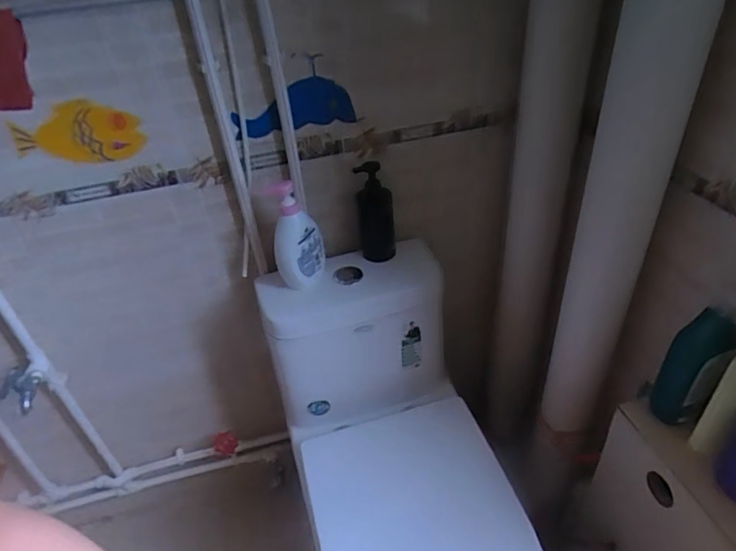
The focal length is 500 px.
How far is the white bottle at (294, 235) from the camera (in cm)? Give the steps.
Opposite edges: (287, 180), (304, 288)
Actual span ≈ 18.9 cm
Apparent span = √((304 - 287)² + (288 - 180)²) = 109 px
Depth = focal length × actual span / apparent span = 500 × 18.9 / 109 = 86.7 cm
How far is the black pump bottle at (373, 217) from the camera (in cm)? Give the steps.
Opposite edges: (370, 160), (380, 262)
Actual span ≈ 19.7 cm
Apparent span = √((380 - 370)² + (262 - 160)²) = 102 px
Depth = focal length × actual span / apparent span = 500 × 19.7 / 102 = 96.6 cm
